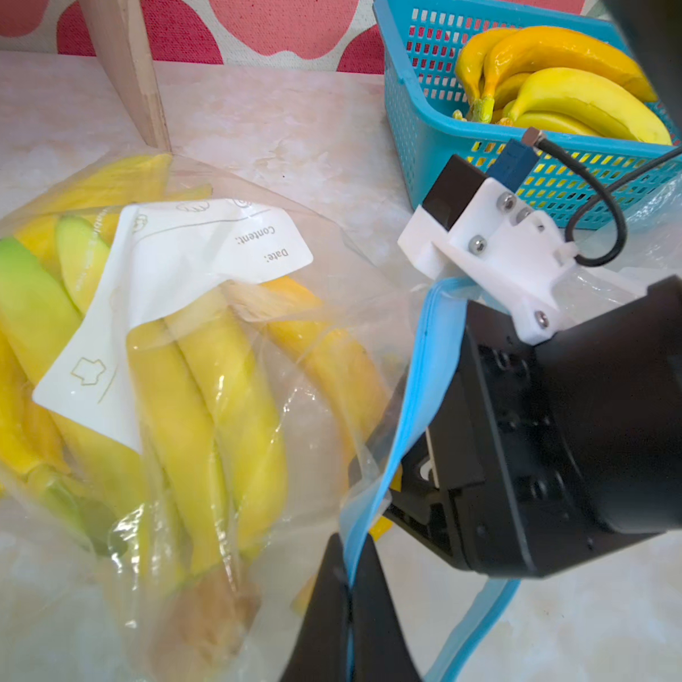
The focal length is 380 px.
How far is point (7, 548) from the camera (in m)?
0.185
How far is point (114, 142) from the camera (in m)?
0.355
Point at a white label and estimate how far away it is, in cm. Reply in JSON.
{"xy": [178, 260], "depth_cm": 17.4}
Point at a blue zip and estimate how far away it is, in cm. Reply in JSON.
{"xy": [408, 401], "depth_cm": 9.5}
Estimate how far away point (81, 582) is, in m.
0.183
